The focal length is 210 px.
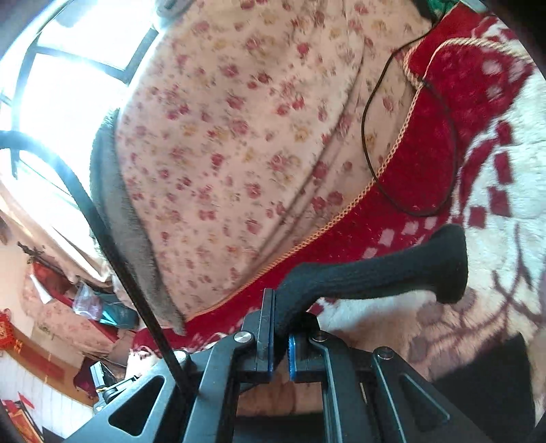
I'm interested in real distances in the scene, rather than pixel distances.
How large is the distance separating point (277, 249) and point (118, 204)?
47.7 cm

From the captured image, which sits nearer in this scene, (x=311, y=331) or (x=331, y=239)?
(x=311, y=331)

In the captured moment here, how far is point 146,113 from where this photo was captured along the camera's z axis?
329 mm

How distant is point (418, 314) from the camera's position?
14.4cm

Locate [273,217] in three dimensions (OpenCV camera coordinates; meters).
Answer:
(-0.003, -0.037, 0.338)

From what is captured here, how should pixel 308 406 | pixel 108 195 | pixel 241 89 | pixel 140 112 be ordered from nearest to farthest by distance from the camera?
pixel 308 406 < pixel 241 89 < pixel 140 112 < pixel 108 195

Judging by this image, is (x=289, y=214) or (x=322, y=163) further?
(x=289, y=214)

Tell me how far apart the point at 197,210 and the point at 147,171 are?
0.167 metres

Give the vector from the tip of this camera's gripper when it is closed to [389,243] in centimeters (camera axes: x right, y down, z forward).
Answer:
(13.2, -3.3, 9.0)

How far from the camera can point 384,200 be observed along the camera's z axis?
0.248 metres

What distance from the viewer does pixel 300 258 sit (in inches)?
13.50

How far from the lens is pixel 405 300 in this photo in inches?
6.38

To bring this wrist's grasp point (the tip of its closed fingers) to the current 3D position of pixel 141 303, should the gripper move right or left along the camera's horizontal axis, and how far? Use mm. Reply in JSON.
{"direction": "left", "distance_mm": 41}

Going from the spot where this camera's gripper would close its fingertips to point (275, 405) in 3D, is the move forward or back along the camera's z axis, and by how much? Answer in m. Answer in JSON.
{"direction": "forward", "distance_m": 0.062}

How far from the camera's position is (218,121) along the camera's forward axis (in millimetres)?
329

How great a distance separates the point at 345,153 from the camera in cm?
25.8

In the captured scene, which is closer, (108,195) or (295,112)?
(295,112)

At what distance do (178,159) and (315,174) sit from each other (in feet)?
0.936

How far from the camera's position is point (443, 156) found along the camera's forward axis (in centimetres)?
15.4

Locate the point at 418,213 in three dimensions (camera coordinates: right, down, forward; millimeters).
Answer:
(166, -31, 201)

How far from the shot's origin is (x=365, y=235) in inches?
10.17

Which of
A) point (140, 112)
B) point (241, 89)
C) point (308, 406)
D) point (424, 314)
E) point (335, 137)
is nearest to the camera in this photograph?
point (424, 314)

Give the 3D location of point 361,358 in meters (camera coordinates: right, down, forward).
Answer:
(0.033, 0.045, 0.066)

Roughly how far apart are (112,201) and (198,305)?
40.3 cm

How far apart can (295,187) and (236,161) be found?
0.123 meters

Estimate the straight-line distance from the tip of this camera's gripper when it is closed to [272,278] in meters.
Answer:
0.250

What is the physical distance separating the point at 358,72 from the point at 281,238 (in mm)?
290
